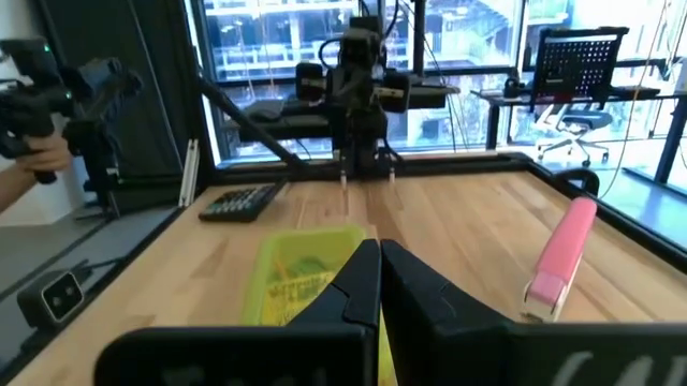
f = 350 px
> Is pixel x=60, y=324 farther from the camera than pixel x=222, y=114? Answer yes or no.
no
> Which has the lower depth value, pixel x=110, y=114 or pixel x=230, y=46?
pixel x=110, y=114
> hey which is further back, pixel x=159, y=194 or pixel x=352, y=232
pixel x=159, y=194
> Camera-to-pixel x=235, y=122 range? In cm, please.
74.8
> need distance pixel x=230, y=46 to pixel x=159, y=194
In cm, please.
267.1
